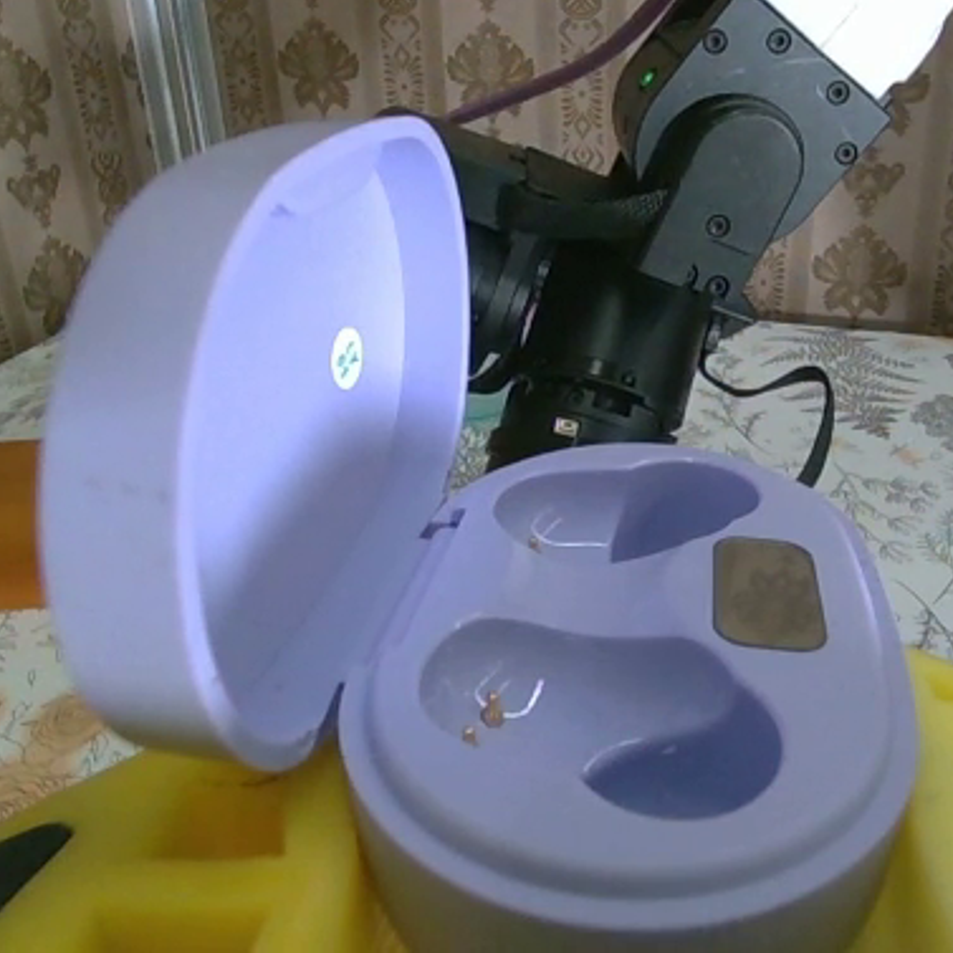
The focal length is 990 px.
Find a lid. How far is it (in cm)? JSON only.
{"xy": [261, 395], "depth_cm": 7.3}
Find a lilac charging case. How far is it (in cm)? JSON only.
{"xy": [607, 681], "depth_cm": 7.2}
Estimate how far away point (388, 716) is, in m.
0.06
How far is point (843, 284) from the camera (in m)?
0.74
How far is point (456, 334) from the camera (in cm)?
10.1
